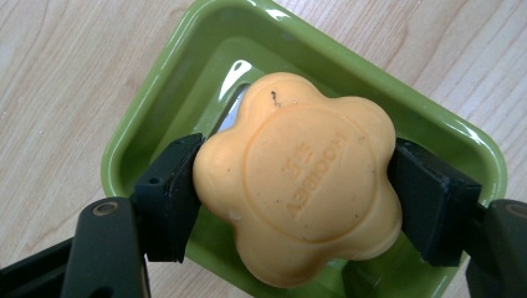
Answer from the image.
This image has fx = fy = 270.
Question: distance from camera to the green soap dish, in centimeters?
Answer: roughly 10.7 centimetres

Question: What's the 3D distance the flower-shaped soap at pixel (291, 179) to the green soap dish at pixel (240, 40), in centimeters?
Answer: roughly 6.7 centimetres

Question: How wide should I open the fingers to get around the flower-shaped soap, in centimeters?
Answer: roughly 5.5 centimetres

